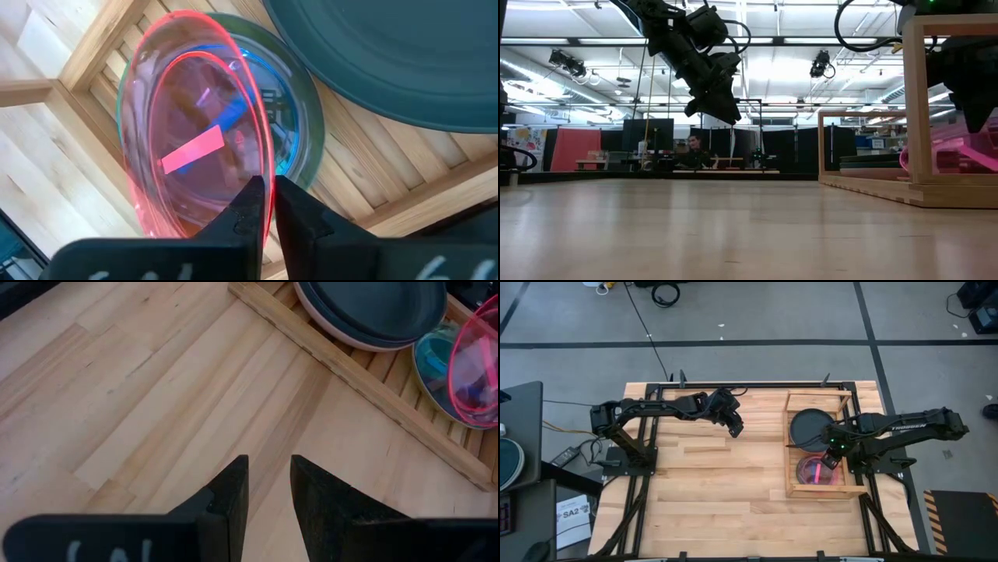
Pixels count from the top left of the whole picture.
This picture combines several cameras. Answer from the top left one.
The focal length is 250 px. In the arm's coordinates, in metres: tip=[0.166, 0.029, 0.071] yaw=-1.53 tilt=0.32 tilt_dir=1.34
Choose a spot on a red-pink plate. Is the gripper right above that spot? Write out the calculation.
Red-pink plate: at (194, 148)
Spot straight below the gripper: (290, 149)
Offset right in the picture ~ -0.060 m
Offset up in the picture ~ -0.001 m
Picture right, in the arm's axes = (cos(yaw), sin(yaw)) = (cos(-1.53), sin(-1.53)) = (0.041, -0.999)
Picture up, in the arm's axes = (-sin(yaw), cos(yaw)) = (0.999, 0.041)
Move = offset right * picture right + offset up * picture up = -0.060 * (0.041, -0.999) + (-0.001) * (0.999, 0.041) = (-0.003, 0.060) m
Target = tip + move = (0.166, 0.029) + (-0.003, 0.060) = (0.163, 0.089) m
Distance to move = sqrt((-0.003)**2 + 0.060**2) = 0.060 m
Lined up (within 0.02 m)? 0.060 >= 0.02, so no
